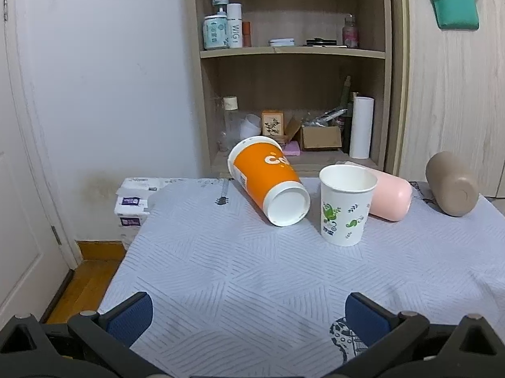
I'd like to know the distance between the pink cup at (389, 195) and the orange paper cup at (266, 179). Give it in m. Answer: 0.164 m
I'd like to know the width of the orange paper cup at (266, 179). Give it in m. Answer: I'd estimate 0.070 m.
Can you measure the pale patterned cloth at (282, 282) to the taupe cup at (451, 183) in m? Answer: Roughly 0.296 m.
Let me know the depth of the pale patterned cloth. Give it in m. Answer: 0.303 m from the camera.
